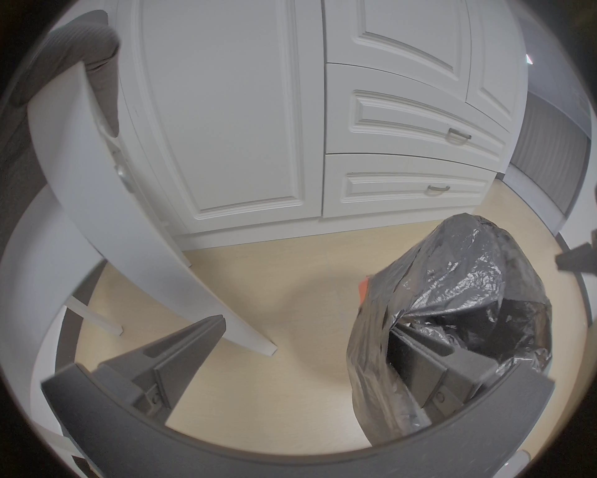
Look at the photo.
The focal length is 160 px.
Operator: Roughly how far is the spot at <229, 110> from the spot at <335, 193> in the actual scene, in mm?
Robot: Around 307 mm.
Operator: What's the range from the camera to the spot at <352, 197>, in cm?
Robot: Around 42.0 cm.
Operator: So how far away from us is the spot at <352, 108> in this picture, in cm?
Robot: Around 25.5 cm.
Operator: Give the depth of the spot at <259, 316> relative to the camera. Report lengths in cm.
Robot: Around 35.2 cm.
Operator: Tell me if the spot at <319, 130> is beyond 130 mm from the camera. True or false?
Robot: True.
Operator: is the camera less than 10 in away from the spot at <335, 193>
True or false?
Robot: False.
